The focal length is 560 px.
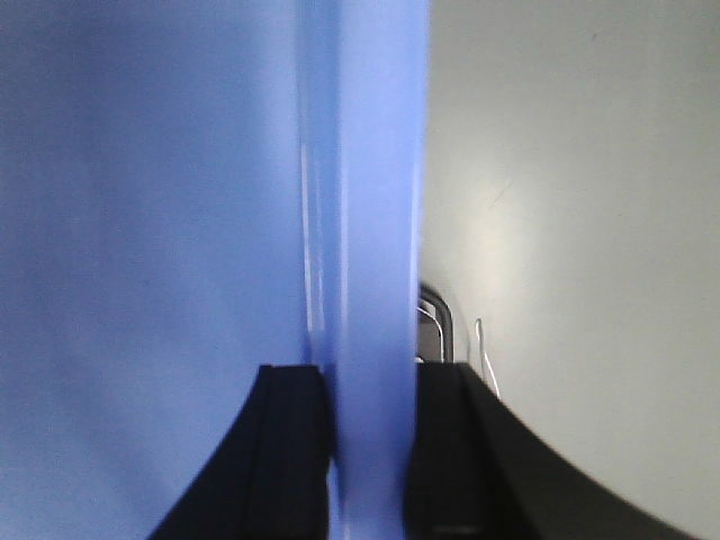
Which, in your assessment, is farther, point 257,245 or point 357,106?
point 257,245

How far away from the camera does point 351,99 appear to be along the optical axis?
0.094 metres

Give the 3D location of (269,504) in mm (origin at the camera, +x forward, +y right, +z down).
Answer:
(74, -12, 34)

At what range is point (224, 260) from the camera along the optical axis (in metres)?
0.208

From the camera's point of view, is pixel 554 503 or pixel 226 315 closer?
pixel 554 503

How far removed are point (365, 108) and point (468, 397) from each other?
0.053 metres

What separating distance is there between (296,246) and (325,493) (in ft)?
0.413

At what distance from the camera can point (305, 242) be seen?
0.199 m

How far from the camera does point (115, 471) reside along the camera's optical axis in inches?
8.75

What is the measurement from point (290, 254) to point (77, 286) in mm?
88

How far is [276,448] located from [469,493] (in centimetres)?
2.9

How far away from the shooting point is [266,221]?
0.204 meters

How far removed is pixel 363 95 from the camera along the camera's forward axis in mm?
94

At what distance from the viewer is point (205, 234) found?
206 mm

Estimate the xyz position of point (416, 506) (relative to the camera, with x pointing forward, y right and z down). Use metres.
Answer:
(0.081, 0.008, 0.037)

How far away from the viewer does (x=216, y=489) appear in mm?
76

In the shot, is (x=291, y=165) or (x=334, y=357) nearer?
(x=334, y=357)

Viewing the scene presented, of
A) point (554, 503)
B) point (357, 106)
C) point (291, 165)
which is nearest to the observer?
point (554, 503)

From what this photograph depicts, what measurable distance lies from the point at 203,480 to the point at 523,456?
45 millimetres

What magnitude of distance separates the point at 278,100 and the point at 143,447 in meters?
0.144

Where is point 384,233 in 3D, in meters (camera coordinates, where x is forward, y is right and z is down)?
(0.098, 0.004, -0.003)

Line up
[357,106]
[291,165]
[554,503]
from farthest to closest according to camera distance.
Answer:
1. [291,165]
2. [357,106]
3. [554,503]

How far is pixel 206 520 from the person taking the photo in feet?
0.233
